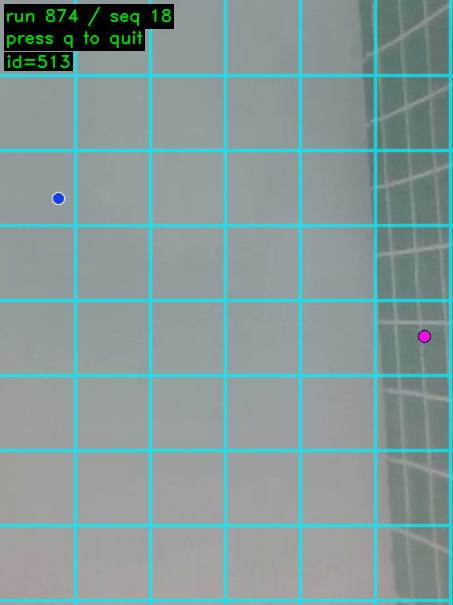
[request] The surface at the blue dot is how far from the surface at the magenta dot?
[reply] 9.3 inches
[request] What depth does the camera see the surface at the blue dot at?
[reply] 25.9 inches
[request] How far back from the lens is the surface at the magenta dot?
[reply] 26.2 inches
